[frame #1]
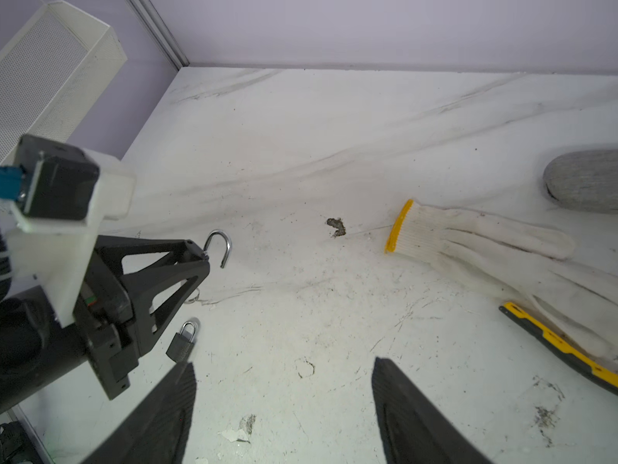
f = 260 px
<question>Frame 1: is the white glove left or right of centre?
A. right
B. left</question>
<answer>A</answer>
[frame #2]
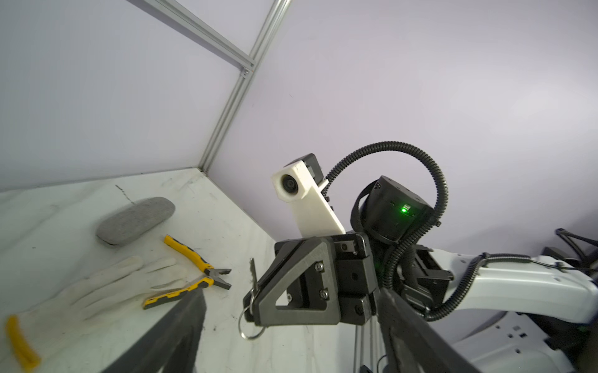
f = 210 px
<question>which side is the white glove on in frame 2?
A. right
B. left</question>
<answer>B</answer>
